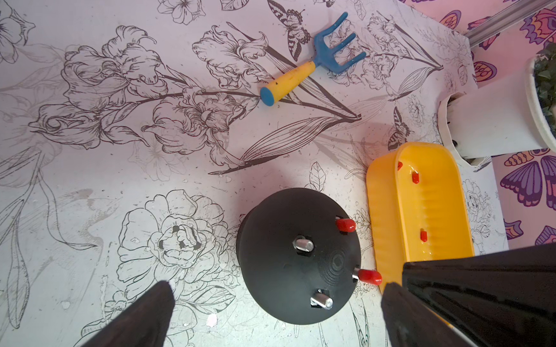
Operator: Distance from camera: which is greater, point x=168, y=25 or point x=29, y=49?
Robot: Point x=168, y=25.
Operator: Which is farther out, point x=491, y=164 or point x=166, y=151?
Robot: Point x=491, y=164.
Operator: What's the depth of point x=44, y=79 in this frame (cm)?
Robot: Approximately 19.9 cm.
